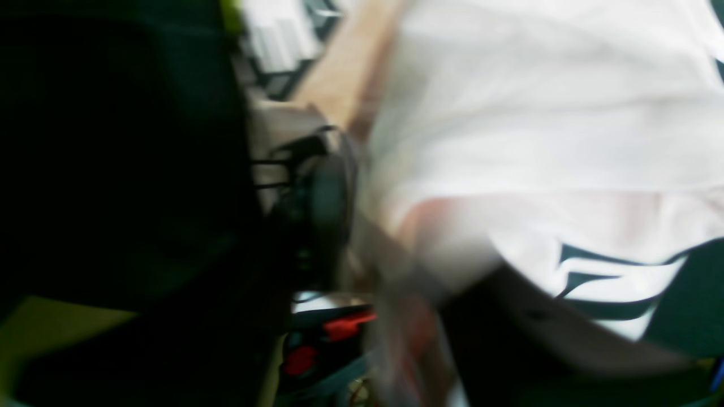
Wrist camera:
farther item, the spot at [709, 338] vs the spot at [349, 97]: spot at [709, 338]
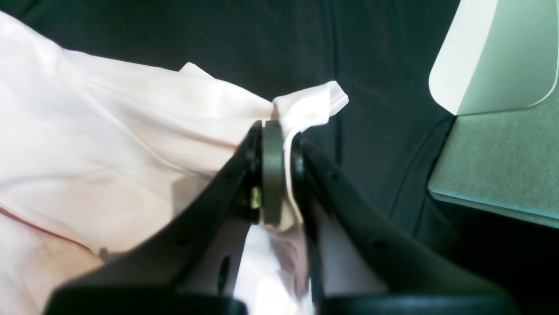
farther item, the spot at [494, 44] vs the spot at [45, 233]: spot at [494, 44]
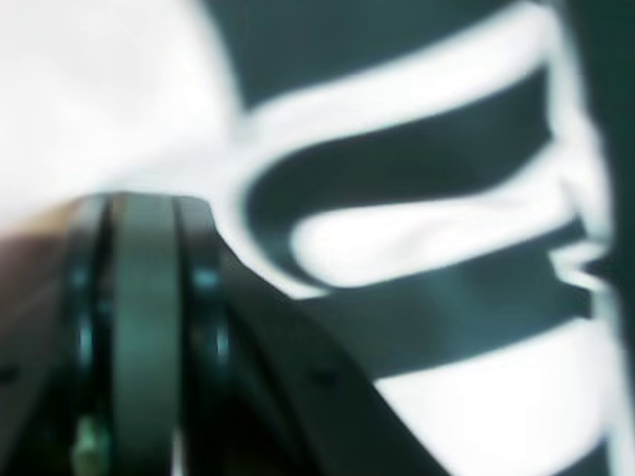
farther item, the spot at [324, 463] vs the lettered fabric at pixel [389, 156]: lettered fabric at pixel [389, 156]
